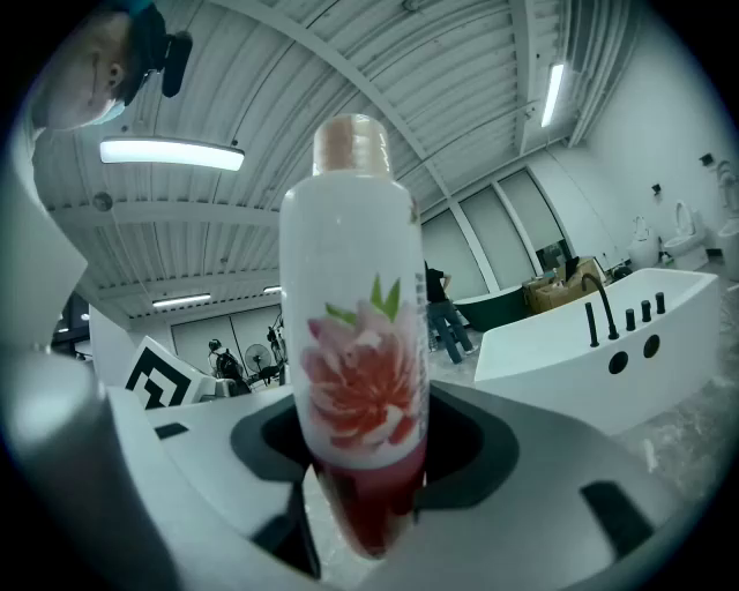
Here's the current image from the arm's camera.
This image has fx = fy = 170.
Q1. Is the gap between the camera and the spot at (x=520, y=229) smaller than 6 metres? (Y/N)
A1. Y.

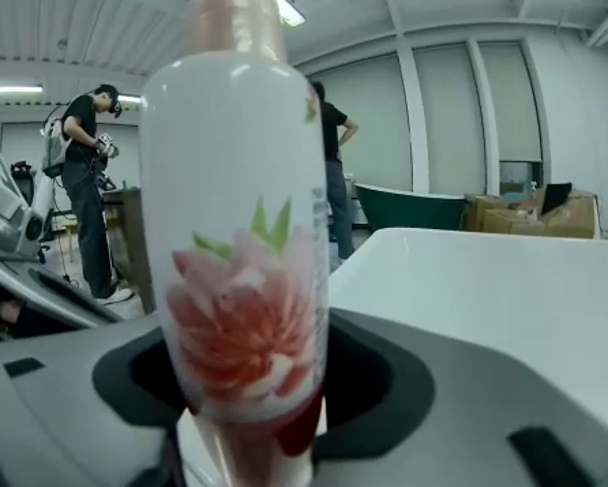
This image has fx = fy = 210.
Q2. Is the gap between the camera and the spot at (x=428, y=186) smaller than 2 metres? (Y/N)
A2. N.

